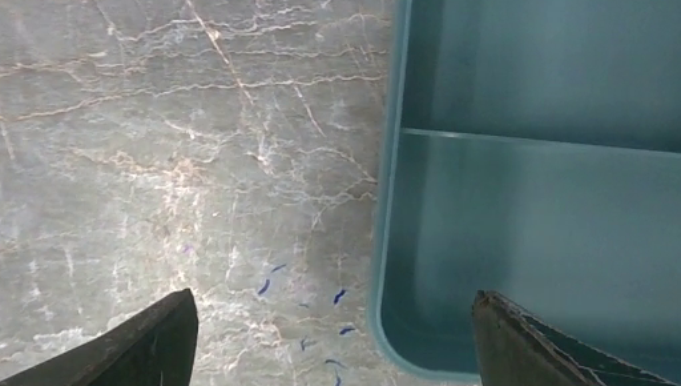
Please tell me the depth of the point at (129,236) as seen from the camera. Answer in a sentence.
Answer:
The point at (129,236) sits 21.2 cm from the camera.
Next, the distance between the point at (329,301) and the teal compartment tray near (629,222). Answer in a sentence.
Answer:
distance from the point at (329,301) to the teal compartment tray near (629,222) is roughly 10.9 cm
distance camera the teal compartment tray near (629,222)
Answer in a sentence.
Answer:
The teal compartment tray near (629,222) appears at a camera distance of 19.8 cm.
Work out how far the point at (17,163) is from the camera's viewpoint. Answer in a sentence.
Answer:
The depth of the point at (17,163) is 21.1 cm.
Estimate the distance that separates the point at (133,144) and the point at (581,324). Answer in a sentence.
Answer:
The segment joining the point at (133,144) and the point at (581,324) has a length of 17.3 cm.
